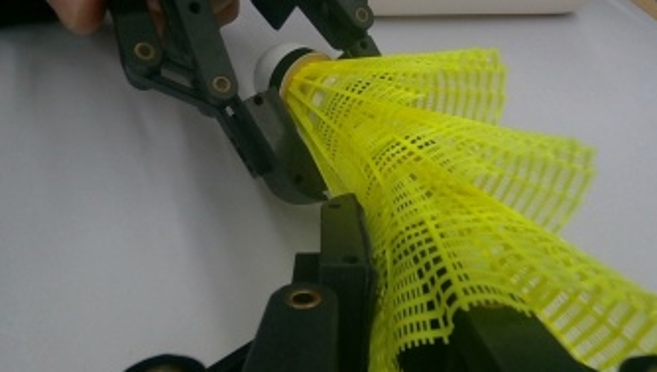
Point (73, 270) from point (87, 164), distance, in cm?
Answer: They're about 4.9 centimeters apart.
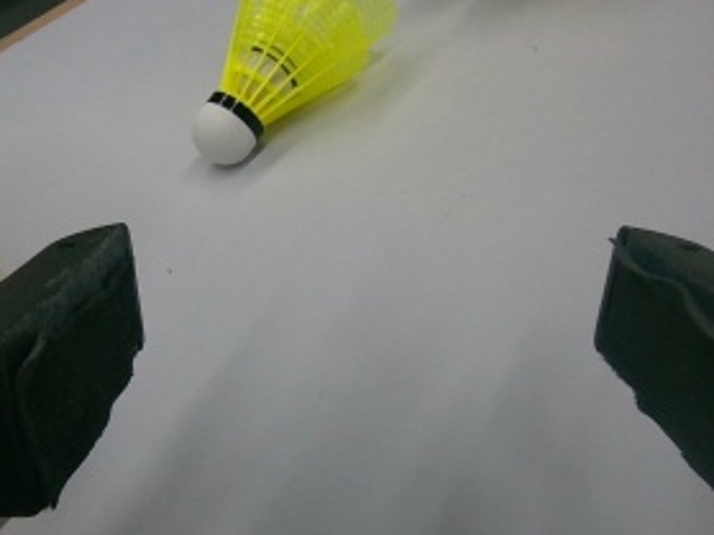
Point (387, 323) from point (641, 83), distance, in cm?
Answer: They're about 15.1 centimeters apart.
